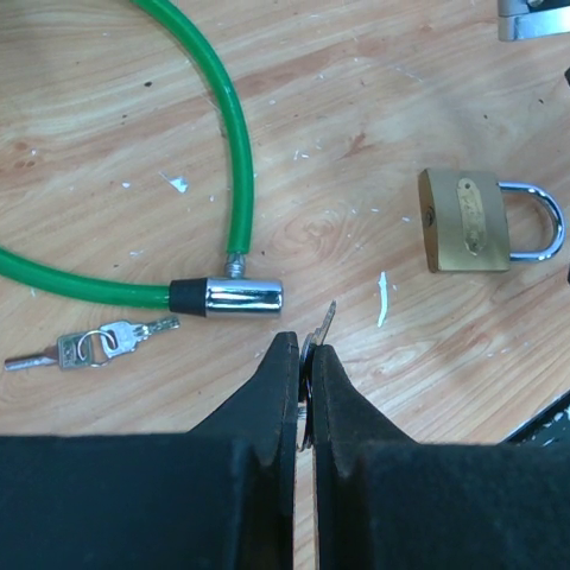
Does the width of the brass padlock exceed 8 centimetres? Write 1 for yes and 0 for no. 0
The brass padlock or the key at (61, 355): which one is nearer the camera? The key
